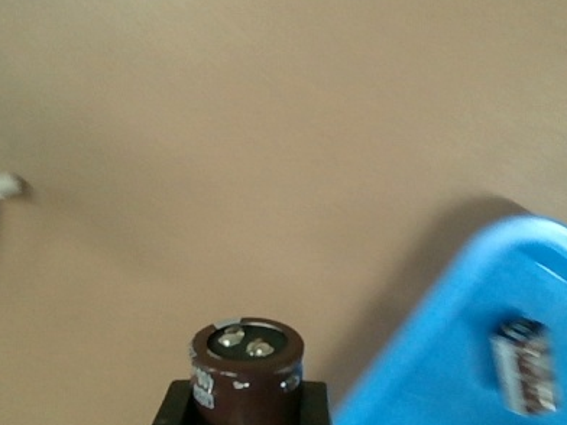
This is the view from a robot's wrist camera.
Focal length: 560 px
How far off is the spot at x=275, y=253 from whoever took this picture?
33.1cm
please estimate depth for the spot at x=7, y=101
32.3cm
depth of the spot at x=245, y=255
33.3cm
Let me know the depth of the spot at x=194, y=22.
30.8cm
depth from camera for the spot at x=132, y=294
34.3cm
